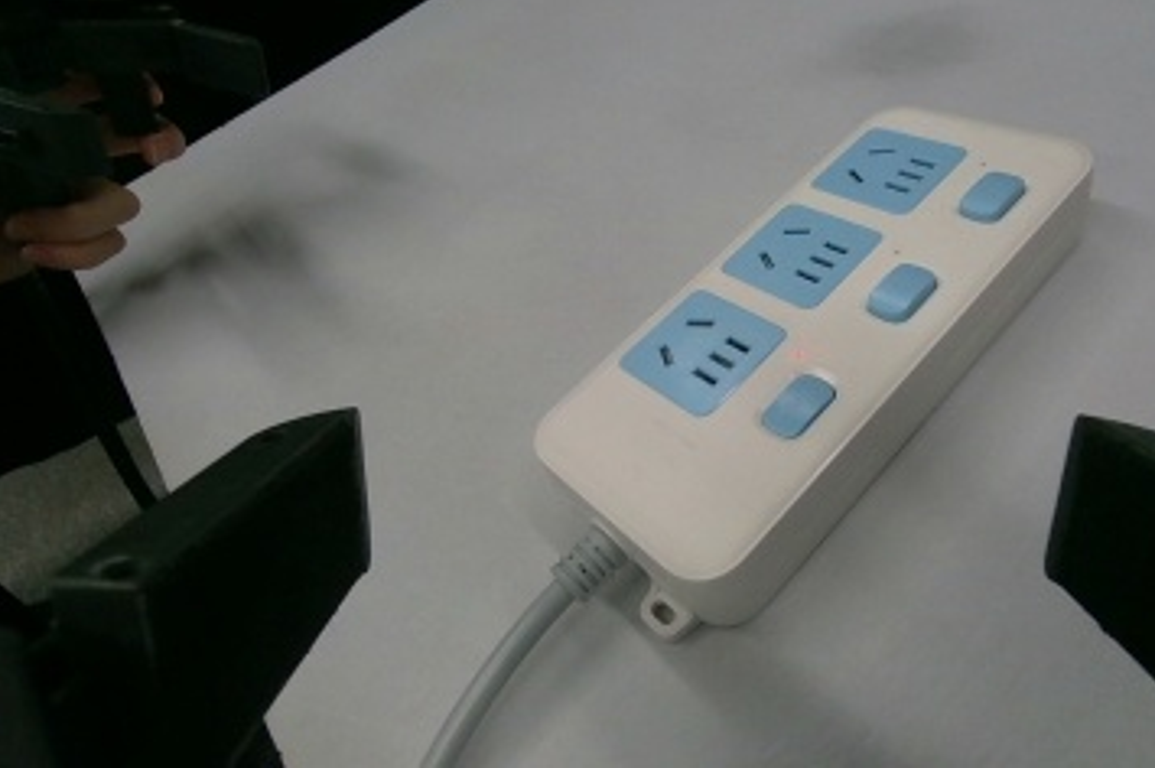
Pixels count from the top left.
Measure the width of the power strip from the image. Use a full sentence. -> To fit around the power strip, the fingers should spread 74 mm.
